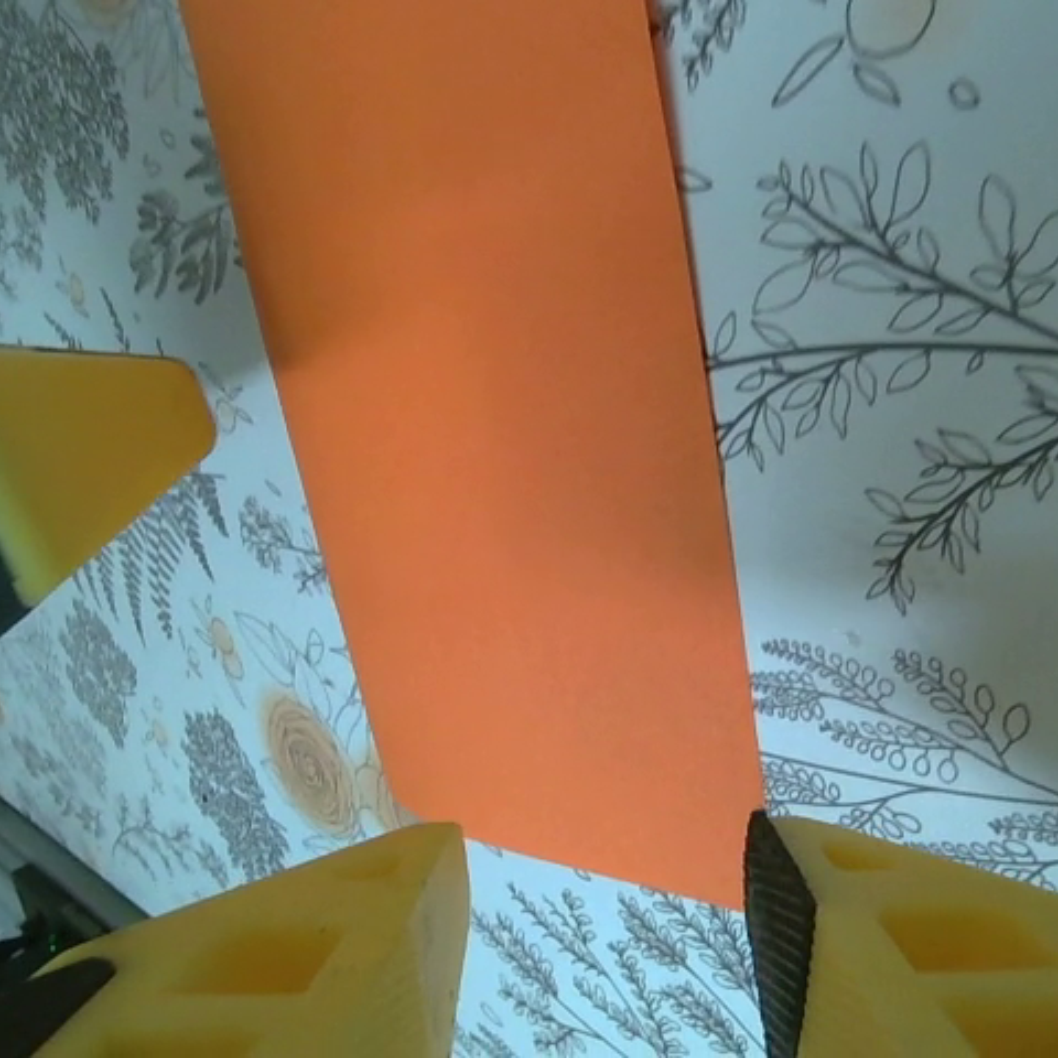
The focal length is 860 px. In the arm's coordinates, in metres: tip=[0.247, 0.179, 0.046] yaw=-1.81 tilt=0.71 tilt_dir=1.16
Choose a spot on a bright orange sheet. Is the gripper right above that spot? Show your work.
Bright orange sheet: pixel (450, 175)
Going straight down, the gripper lands at: (778, 719)
Gap right in the picture: about -0.056 m
Gap up in the picture: about 0.073 m
Picture right, in the arm's axes = (cos(yaw), sin(yaw)) = (cos(-1.81), sin(-1.81)) = (-0.237, -0.972)
Picture up, in the arm's axes = (-sin(yaw), cos(yaw)) = (0.972, -0.237)
Move = gap right * picture right + gap up * picture up = -0.056 * (-0.237, -0.972) + 0.073 * (0.972, -0.237) = (0.084, 0.037) m
New position = tip + move = (0.247, 0.179) + (0.084, 0.037) = (0.331, 0.216) m
Length of the move = sqrt(0.084^2 + 0.037^2) = 0.092 m
Lined up (within 0.02 m)? 0.092 >= 0.02, so no
